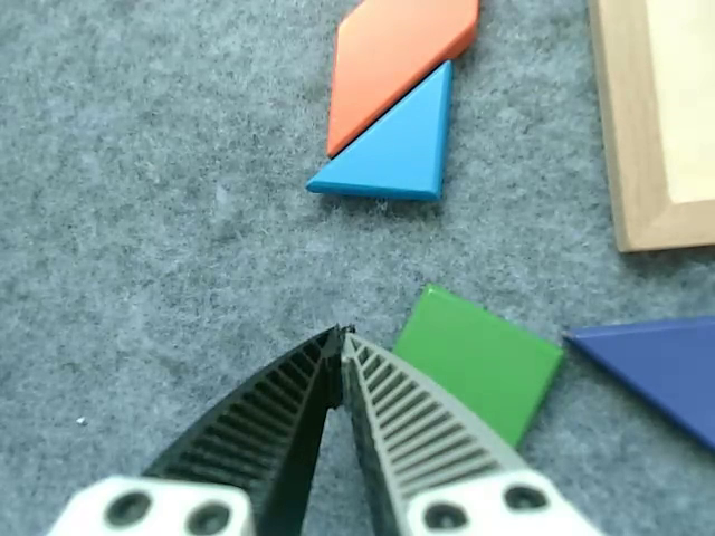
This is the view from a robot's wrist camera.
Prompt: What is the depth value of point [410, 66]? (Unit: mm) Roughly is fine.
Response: 125 millimetres

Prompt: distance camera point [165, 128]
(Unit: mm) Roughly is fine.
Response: 145 millimetres

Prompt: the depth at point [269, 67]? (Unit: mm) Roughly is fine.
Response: 141 millimetres

